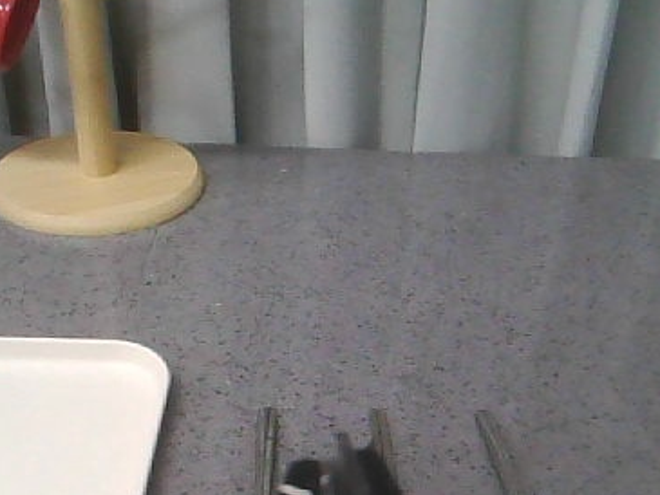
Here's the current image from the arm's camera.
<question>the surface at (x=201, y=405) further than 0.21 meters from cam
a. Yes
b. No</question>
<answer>a.</answer>
